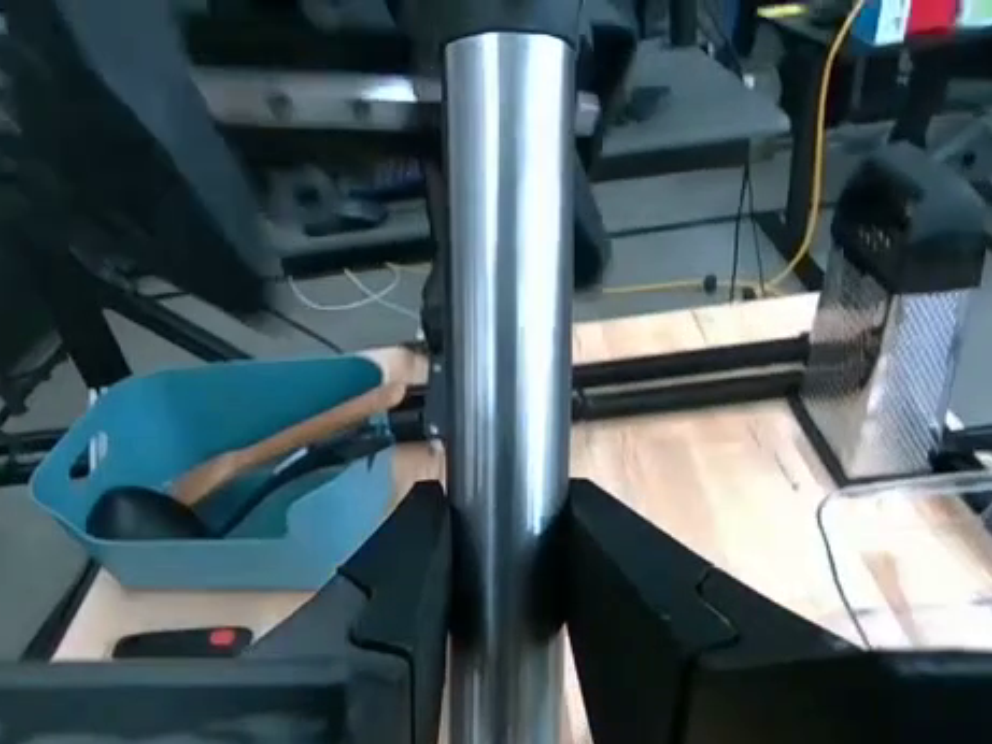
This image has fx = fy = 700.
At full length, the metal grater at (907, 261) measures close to 248mm.
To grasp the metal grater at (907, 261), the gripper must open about 112mm.
